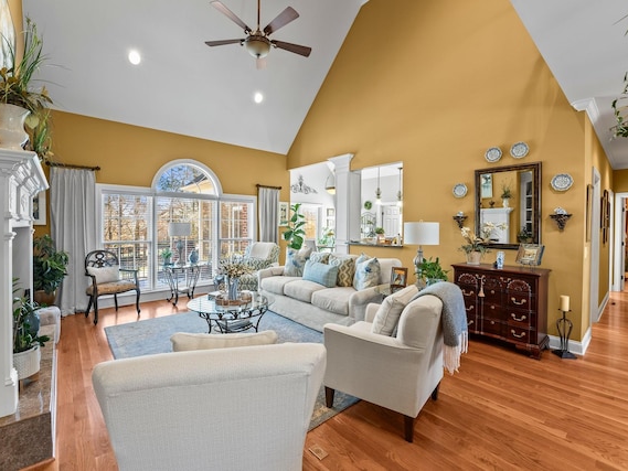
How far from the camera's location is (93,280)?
4504mm

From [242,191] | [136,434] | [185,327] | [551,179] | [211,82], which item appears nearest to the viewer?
[136,434]

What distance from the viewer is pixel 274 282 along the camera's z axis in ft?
15.3

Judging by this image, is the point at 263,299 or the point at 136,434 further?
the point at 263,299

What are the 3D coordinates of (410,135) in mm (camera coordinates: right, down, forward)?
(1553, -1618, 4938)

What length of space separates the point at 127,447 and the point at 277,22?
3.74 m

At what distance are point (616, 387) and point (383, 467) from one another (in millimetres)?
2394

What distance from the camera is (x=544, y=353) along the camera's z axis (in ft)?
11.1

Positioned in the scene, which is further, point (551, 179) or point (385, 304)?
point (551, 179)

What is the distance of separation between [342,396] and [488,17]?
491cm

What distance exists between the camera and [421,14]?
479cm

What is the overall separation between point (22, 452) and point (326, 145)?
601cm

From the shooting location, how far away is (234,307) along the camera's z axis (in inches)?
131

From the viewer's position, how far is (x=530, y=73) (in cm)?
364

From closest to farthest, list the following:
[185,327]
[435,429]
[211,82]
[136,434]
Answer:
[136,434]
[435,429]
[185,327]
[211,82]

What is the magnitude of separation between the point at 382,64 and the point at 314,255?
356cm

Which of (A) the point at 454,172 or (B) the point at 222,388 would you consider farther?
(A) the point at 454,172

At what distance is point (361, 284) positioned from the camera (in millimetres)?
3830

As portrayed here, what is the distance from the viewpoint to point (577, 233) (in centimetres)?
337

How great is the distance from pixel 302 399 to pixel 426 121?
461cm

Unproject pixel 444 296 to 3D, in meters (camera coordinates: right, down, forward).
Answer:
(0.87, 0.41, 2.05)

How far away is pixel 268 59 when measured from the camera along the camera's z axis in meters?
5.55

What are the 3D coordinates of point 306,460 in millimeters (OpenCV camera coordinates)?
(-44, 1346, 1843)
